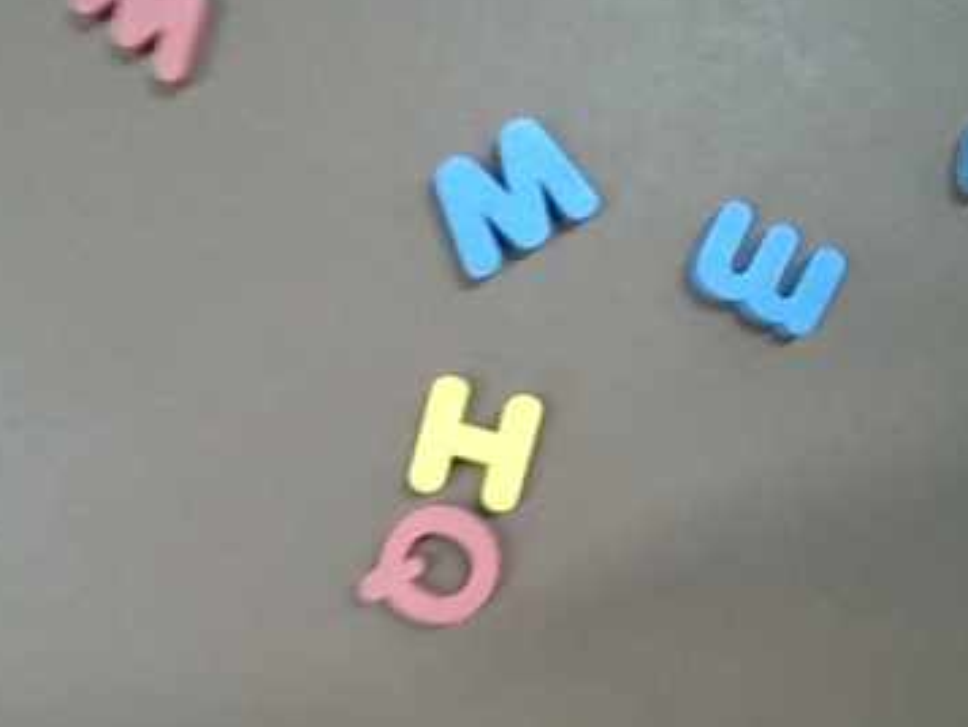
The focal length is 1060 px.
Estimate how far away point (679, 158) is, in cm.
28.0
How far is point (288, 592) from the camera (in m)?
0.295
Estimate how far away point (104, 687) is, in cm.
29.9
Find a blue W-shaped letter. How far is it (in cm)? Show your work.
Location: (484, 207)
Edge pixels: (447, 230), (568, 157)
Size in pixels = √((568 − 447)² + (230 − 157)²) = 141 px
Actual size ≈ 3.6 cm
Distance = focal length × actual size ÷ size in pixels = 1060 × 3.6 ÷ 141 = 27.1 cm
